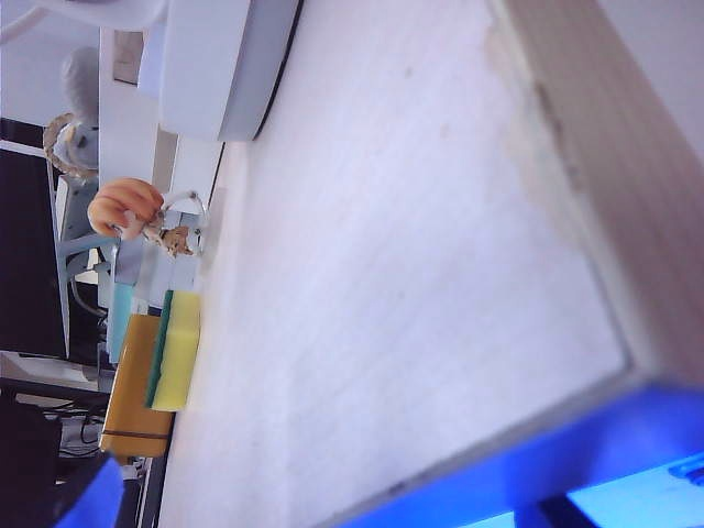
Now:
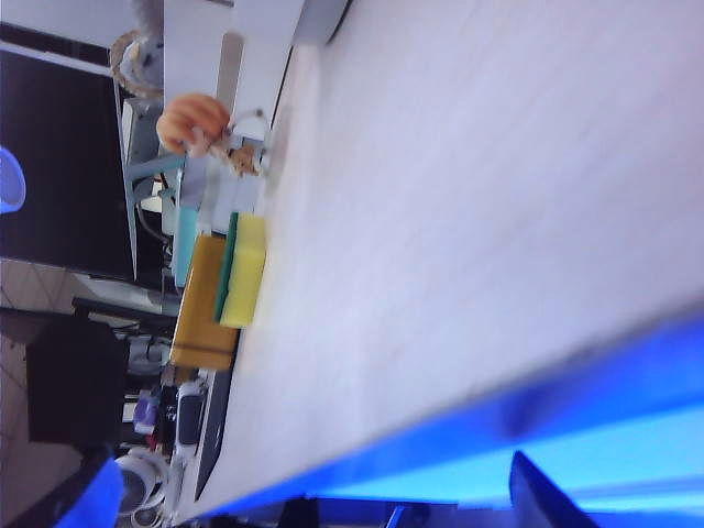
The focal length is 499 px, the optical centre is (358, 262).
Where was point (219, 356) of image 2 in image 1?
[153, 441]
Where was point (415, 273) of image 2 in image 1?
[306, 386]
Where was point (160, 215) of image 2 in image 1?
[96, 286]
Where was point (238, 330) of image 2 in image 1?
[172, 413]
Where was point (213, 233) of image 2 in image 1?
[150, 309]
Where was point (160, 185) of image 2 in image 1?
[96, 257]
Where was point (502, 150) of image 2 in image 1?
[360, 289]
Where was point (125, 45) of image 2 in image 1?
[60, 127]
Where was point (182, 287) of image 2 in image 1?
[116, 366]
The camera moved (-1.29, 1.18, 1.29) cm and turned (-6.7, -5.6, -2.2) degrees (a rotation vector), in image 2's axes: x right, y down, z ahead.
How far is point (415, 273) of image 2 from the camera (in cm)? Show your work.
In image 1: (306, 386)
Lens distortion: small
Corrected for the turn = (306, 386) rotated by (6.7, 5.6, 2.2) degrees = (352, 324)
Shift in x = 352 − 415 = -63 px
Pixels from centre = 352 − 358 = -6 px
Depth = (focal length × move right − pixels from centre × move ahead) / shift = (499 × (-1.29) − (-6) × 1.29) / (-63) = (-643.71 − (-7.74)) / (-63) = -635.97 / (-63) = 10.1 cm
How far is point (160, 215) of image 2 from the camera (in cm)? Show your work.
In image 1: (96, 286)
Lens distortion: small
Corrected for the turn = (96, 286) rotated by (6.7, 5.6, 2.2) degrees = (155, 219)
Shift in x = 155 − 160 = -5 px, too small to triangulate
Estimated depth ≈ 119.8 cm
